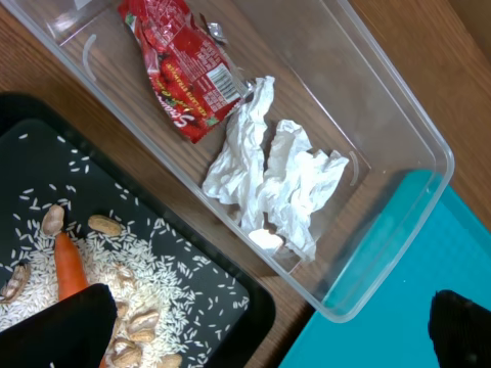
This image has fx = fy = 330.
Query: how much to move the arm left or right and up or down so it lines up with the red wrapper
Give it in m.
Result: 0.072 meters to the left / 0.035 meters up
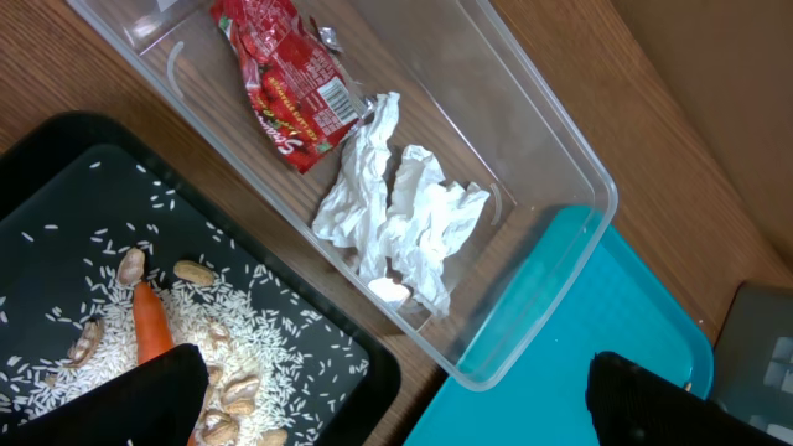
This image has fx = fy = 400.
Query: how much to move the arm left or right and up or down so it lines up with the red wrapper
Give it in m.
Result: 0.069 meters to the left / 0.031 meters up
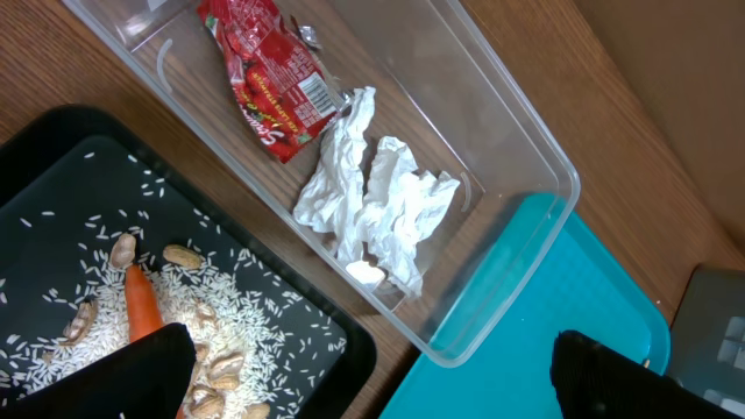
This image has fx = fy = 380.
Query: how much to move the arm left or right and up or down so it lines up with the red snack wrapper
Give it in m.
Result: 0.069 meters to the left / 0.030 meters up
